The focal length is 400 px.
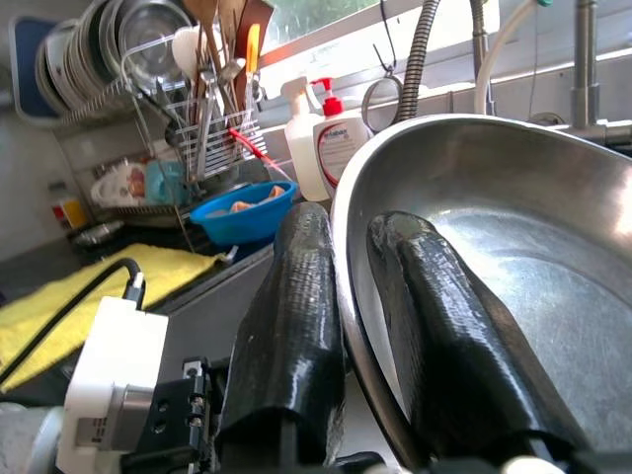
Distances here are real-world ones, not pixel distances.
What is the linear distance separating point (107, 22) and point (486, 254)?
71.6 centimetres

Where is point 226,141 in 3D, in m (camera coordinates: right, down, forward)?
(-0.156, -0.161, 0.681)

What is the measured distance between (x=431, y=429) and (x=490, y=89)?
463 mm

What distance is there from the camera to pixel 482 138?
0.548 feet

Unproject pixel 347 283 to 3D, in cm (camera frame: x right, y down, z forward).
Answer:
(0.6, 1.0, 7.8)

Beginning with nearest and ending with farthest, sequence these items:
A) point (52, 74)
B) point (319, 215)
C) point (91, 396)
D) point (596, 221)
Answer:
point (319, 215)
point (91, 396)
point (596, 221)
point (52, 74)

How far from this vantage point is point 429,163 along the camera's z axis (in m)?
0.158

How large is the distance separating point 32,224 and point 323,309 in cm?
107.4

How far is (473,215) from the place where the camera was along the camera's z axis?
17.1 centimetres

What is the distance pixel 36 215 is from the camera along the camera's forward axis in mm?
912

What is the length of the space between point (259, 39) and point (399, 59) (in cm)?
22.0

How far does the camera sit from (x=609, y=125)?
37.6cm

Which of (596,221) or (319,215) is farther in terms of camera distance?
(596,221)

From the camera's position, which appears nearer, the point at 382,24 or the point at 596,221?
the point at 596,221

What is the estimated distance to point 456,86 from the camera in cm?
48.4

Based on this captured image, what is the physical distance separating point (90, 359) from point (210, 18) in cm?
56.6

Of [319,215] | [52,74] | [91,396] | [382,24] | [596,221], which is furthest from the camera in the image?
[52,74]

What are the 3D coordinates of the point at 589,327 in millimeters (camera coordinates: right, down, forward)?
(100, 34, 144)

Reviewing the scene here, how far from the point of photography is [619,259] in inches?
6.45

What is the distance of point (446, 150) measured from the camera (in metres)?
0.161

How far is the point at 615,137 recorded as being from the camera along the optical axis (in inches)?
14.72
